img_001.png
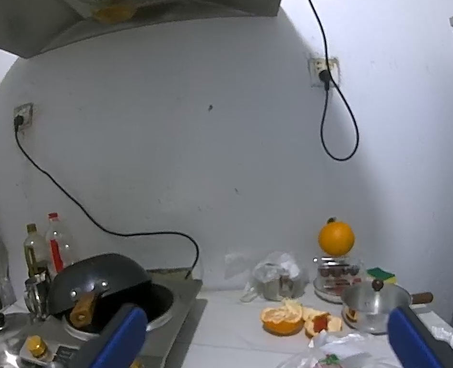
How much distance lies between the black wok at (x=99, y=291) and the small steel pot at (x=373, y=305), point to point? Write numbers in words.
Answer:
fifty-nine centimetres
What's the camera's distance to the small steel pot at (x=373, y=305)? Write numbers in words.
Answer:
fifty-three centimetres
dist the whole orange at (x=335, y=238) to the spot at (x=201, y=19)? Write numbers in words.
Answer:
seventy-five centimetres
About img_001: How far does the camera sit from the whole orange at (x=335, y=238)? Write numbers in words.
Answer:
sixty-eight centimetres
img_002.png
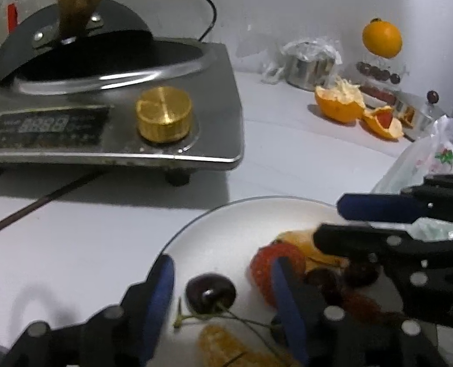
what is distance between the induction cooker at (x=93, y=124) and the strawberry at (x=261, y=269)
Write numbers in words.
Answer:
sixteen centimetres
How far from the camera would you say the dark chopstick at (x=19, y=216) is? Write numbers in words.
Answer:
nineteen centimetres
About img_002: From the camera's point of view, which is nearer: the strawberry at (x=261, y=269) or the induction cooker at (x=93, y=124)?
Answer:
the strawberry
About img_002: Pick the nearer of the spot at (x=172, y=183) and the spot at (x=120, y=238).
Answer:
the spot at (x=120, y=238)
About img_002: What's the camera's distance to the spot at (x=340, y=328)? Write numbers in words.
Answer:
seven centimetres
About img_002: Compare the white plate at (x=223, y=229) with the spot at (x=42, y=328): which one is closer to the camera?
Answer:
the spot at (x=42, y=328)
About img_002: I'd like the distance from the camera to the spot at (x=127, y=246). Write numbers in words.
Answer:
nineteen centimetres
